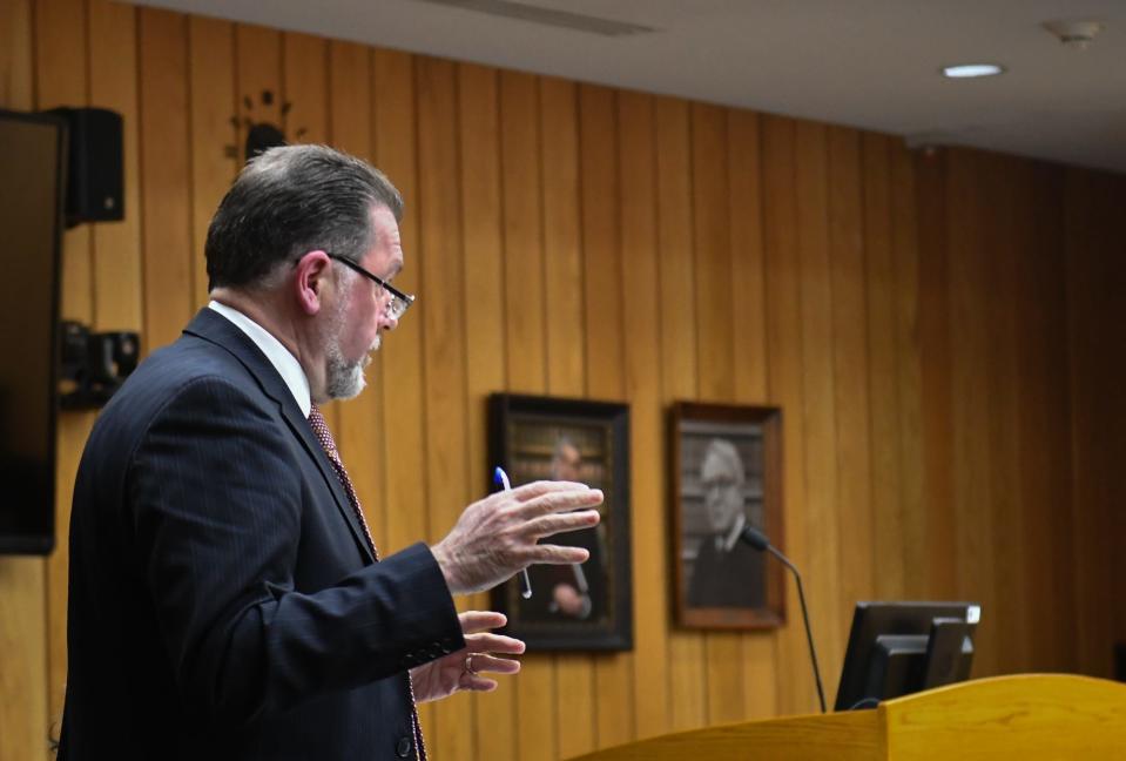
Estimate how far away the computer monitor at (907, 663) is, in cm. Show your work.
Edges: (844, 656), (973, 656)
True size: about 29.5 cm
Size in the image = 973 - 844 = 129 px
Focal length: about 3310 px
Distance from the camera = focal length * true size / size in the image = 3310 * 29.5 / 129 = 756.9 cm
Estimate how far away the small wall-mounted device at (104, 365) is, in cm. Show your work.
Edges: (77, 321), (77, 410)
True size: about 23.9 cm
Size in the image = 410 - 321 = 89 px
Distance from the camera = focal length * true size / size in the image = 3310 * 23.9 / 89 = 888.9 cm
